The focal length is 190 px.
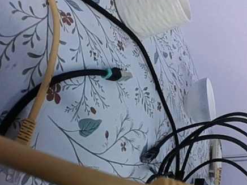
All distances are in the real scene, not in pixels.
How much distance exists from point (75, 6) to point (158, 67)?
198 mm

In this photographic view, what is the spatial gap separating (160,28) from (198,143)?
401 mm

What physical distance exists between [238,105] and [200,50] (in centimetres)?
28.9

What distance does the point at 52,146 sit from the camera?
14.1 centimetres

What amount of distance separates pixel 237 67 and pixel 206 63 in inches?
4.28

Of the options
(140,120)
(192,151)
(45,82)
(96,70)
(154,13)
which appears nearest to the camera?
(45,82)

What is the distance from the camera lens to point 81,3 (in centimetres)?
19.6

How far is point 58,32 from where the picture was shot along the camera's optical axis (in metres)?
0.164

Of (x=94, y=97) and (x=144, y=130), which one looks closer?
(x=94, y=97)

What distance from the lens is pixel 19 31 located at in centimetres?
13.0

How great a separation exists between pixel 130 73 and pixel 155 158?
0.135 metres

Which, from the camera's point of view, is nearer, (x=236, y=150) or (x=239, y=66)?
(x=239, y=66)

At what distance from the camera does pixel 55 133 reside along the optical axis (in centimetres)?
14.6

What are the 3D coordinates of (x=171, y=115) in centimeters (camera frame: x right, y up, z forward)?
(8.9, -4.3, 35.1)

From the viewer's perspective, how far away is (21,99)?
125 millimetres

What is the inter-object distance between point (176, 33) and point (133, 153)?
38.0 centimetres

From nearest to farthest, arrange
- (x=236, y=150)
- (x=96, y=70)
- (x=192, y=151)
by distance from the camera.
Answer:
(x=96, y=70)
(x=192, y=151)
(x=236, y=150)

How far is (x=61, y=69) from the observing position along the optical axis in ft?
0.531

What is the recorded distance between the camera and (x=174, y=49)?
0.452 meters

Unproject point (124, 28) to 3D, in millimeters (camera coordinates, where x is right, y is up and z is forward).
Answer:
(2, 88, 258)

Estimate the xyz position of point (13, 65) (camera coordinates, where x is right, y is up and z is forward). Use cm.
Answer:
(-7.9, 2.1, 12.4)

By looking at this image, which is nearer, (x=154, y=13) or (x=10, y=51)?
(x=10, y=51)

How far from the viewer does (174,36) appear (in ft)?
1.561
